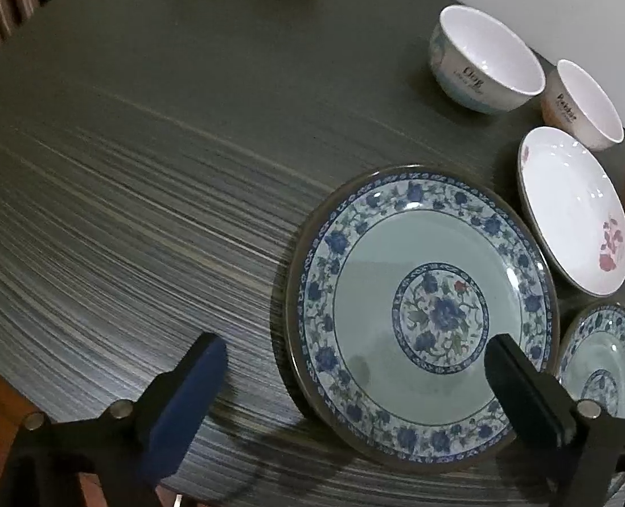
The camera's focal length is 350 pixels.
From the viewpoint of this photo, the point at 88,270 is 7.0 inches away.
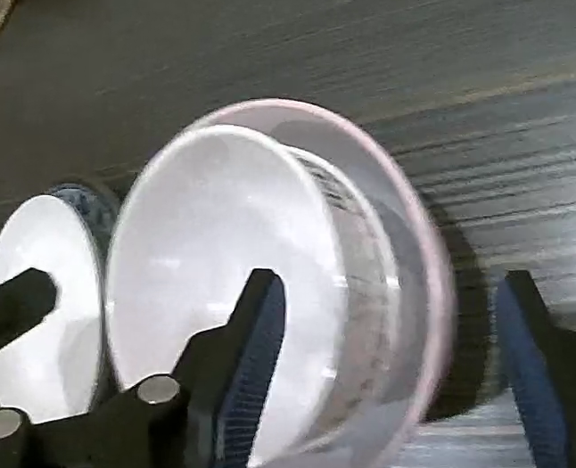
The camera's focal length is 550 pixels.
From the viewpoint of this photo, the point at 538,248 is 8.3 inches away.
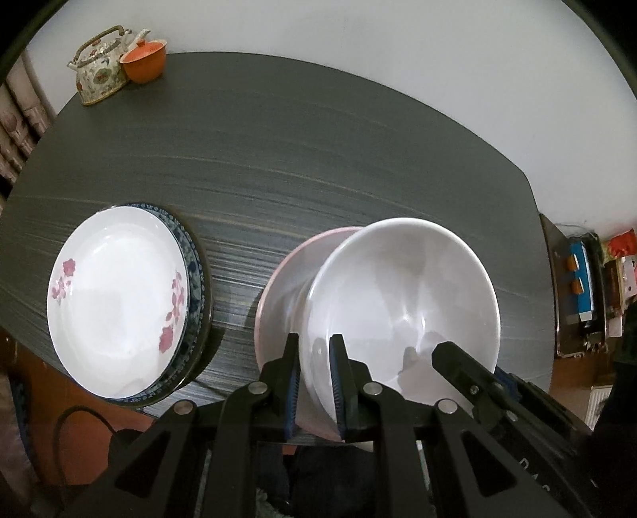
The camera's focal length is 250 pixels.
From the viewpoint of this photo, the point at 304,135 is 10.9 inches away.
